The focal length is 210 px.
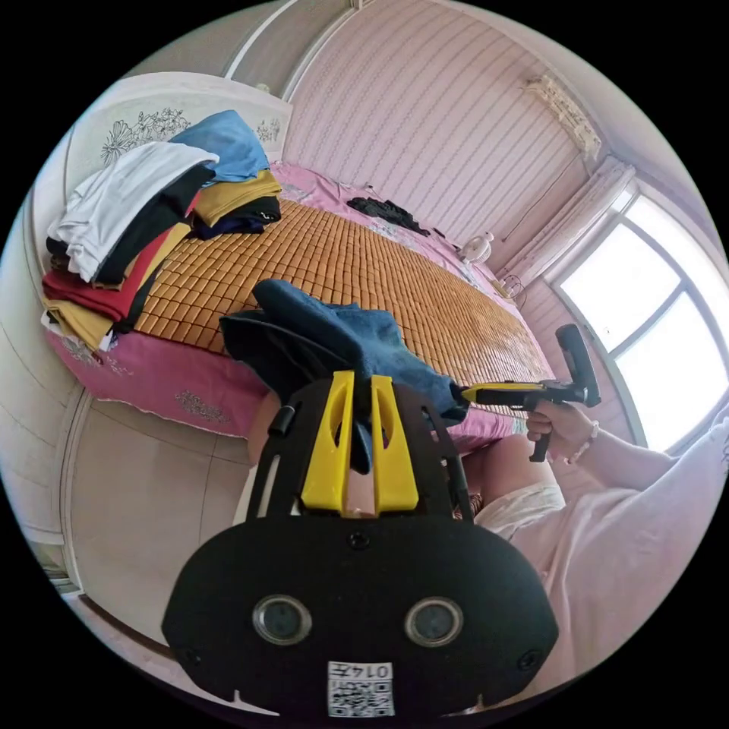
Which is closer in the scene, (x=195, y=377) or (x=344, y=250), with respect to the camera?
(x=195, y=377)

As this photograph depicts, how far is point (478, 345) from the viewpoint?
2.411ft

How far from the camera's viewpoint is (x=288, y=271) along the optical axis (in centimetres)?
45.7

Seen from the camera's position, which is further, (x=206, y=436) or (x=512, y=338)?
(x=512, y=338)

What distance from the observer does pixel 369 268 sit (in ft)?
2.119

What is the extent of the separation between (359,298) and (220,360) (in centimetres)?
35.6

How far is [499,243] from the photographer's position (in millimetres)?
1887

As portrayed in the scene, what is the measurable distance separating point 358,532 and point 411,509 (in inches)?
0.79

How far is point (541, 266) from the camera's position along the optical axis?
5.400 ft

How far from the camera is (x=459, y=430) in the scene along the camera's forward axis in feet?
1.599

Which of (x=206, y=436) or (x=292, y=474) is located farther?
(x=206, y=436)

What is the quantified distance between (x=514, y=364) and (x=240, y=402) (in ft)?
3.365

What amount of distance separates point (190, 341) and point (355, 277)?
0.448m

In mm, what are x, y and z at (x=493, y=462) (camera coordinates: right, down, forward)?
(365, 262, 530)

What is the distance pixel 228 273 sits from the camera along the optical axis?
378 millimetres

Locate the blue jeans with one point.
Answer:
[334,339]

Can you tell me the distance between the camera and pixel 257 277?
40.7 centimetres

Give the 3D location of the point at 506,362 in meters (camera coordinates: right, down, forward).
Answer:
(0.588, -0.040, 0.796)
